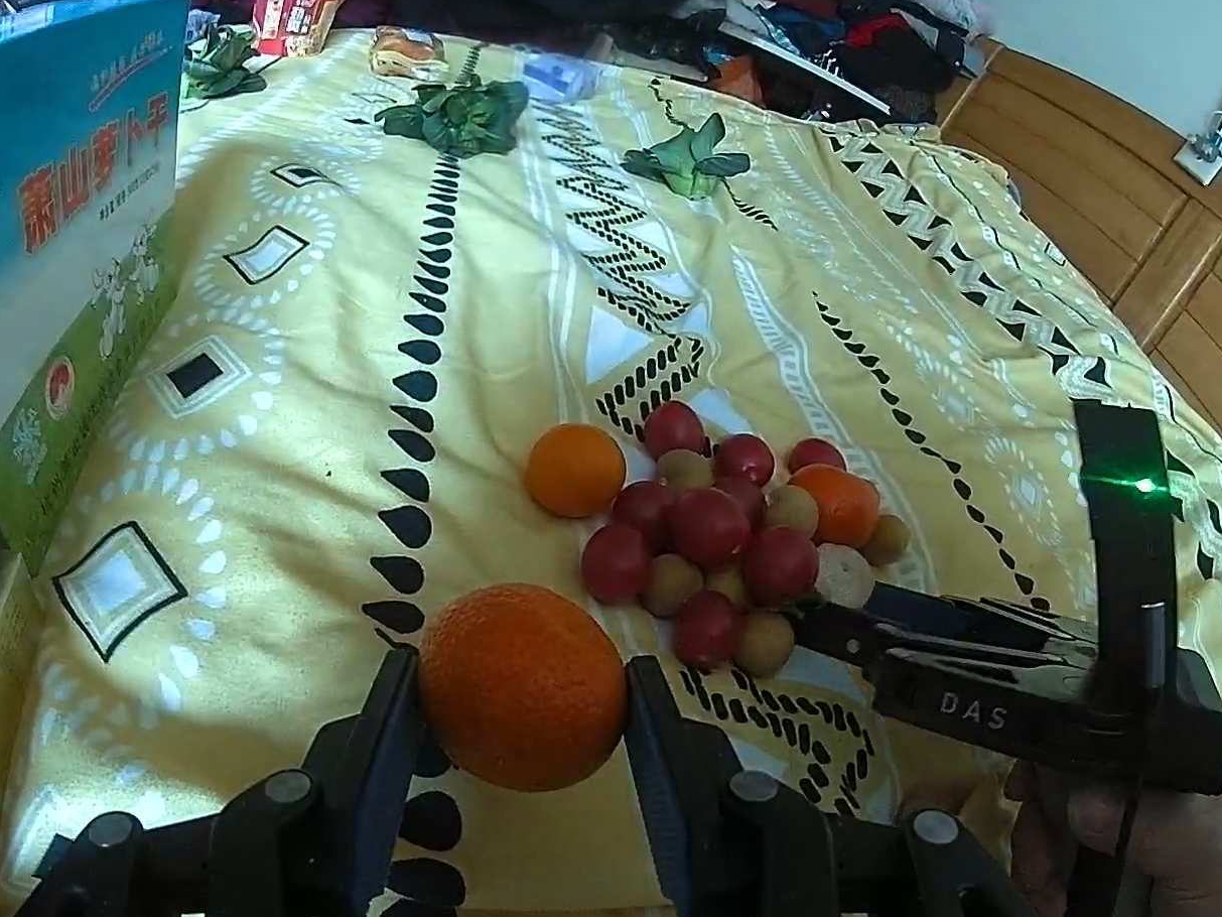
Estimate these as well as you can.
> If a cord tied at the lens exactly reached the lone orange near column 574, row 471, would it be too short for the large orange near column 522, row 687?
A) yes
B) no
B
> First claim: the large orange near column 522, row 687 is not nearer the camera than the lone orange near column 574, row 471. Second claim: the lone orange near column 574, row 471 is not nearer the camera than the large orange near column 522, row 687. Which is mistaken, the first claim or the second claim?
A) the second claim
B) the first claim
B
